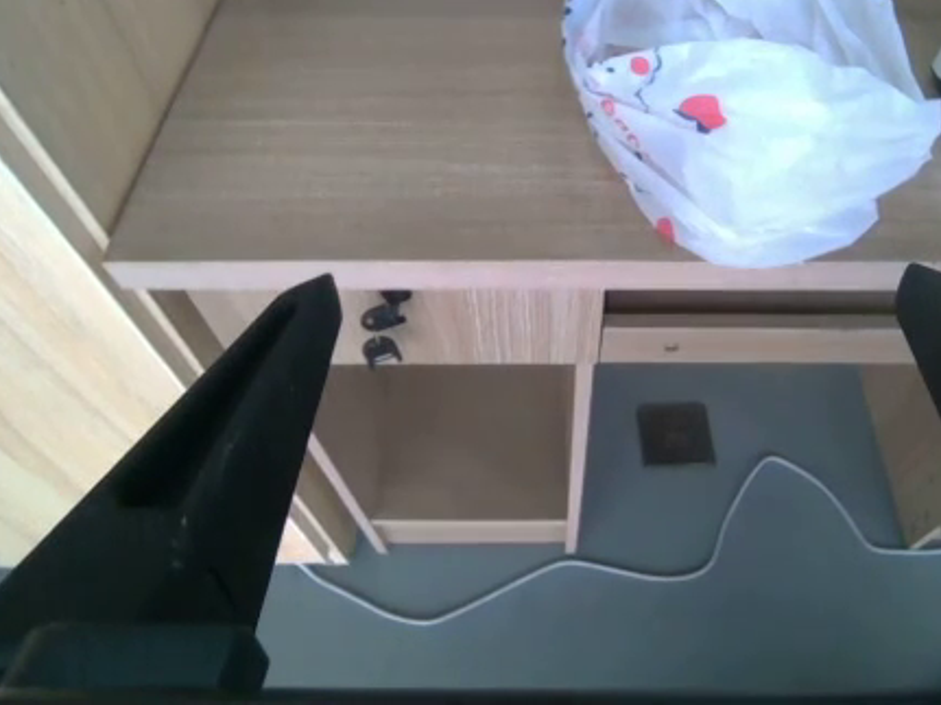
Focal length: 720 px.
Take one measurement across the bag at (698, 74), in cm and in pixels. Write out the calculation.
Actual size ≈ 24.0 cm
Opposite edges: (567, 9), (907, 178)
Apparent size = √((907 - 567)² + (178 - 9)²) = 380 px
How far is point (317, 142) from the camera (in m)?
0.500
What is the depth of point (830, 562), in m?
1.011
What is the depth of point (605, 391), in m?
1.161
